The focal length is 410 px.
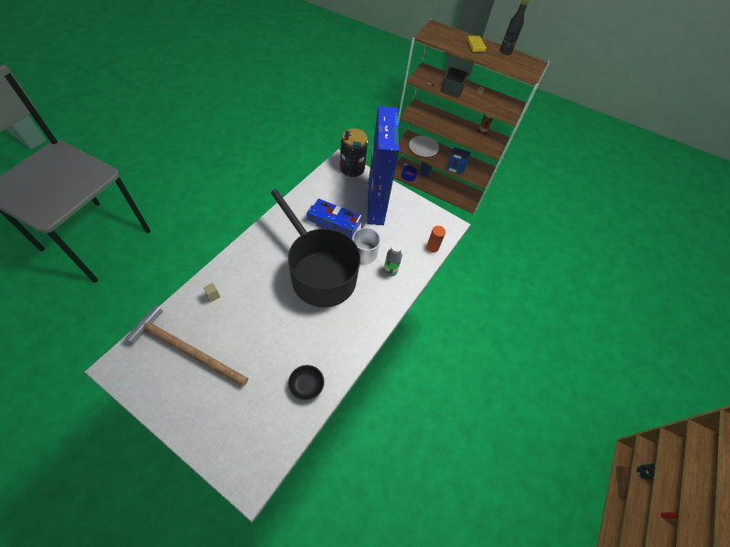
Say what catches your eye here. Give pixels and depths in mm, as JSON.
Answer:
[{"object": "cylinder", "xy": [435, 239], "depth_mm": 1264}, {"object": "mug", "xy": [367, 242], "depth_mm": 1317}, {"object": "jar", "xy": [353, 152], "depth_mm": 1365}, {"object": "box", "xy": [382, 164], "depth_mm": 1135}]

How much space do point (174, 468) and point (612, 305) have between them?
7.857 ft

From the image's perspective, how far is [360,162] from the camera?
4.639ft

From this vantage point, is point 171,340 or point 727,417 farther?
point 727,417

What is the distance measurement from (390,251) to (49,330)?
1839 mm

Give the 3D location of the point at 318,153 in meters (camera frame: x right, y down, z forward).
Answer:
(-0.319, -0.814, 2.804)

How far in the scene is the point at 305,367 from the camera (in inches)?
42.37

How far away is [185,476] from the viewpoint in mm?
1737

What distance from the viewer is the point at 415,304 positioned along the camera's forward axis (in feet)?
7.411

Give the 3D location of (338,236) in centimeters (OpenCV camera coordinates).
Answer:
(-7.6, -10.8, 120.8)

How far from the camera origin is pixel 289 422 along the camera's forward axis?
101.7cm

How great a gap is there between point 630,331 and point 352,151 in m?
1.912

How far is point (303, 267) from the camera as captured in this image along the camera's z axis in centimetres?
124.8

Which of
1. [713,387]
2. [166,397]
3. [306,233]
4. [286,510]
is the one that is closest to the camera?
[166,397]

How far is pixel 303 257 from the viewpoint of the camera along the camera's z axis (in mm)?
1260

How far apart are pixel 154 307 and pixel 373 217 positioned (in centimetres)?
68.9

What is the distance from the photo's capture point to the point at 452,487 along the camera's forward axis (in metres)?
1.802

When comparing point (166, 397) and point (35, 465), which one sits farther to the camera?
point (35, 465)
